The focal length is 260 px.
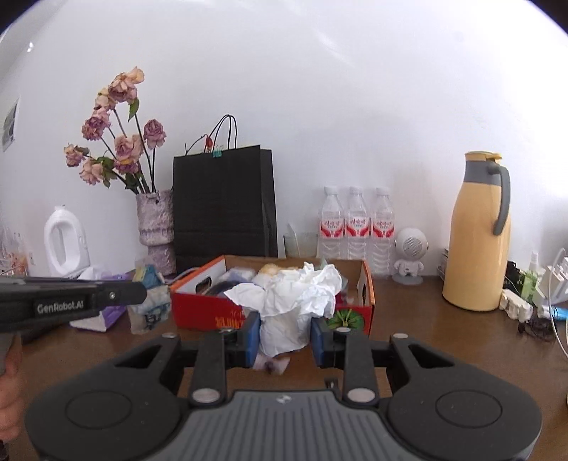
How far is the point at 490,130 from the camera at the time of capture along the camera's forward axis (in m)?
0.498

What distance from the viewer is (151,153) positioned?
66.0cm

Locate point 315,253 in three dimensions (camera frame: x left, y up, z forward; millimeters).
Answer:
(-73, 6, 646)

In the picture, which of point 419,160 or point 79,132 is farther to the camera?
point 79,132

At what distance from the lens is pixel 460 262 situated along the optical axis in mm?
441

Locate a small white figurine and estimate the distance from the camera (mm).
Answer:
(408, 255), 581 mm

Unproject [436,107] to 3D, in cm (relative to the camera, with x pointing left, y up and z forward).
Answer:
(-39.3, 38.4, 52.3)

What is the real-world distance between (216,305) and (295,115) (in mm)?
507

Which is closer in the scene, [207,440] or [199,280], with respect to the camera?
[207,440]

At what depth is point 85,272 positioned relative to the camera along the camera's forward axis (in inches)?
15.75

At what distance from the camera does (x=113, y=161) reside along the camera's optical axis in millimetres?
629

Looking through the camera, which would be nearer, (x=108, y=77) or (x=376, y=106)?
(x=376, y=106)

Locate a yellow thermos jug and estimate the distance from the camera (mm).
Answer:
[478, 234], 397 mm

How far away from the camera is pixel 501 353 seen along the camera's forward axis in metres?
0.282

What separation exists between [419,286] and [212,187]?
1.790 ft

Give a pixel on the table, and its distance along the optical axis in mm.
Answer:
[444, 337], 356 mm

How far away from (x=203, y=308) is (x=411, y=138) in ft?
1.999

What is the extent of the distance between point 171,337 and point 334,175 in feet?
2.018

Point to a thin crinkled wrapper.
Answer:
(151, 301)

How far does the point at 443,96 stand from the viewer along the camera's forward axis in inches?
20.02

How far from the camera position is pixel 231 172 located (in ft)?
1.900

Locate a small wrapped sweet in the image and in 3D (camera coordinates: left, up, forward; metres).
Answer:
(273, 365), at (0.015, -0.142, 0.319)

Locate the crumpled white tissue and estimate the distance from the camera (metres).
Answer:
(295, 301), 0.131 metres
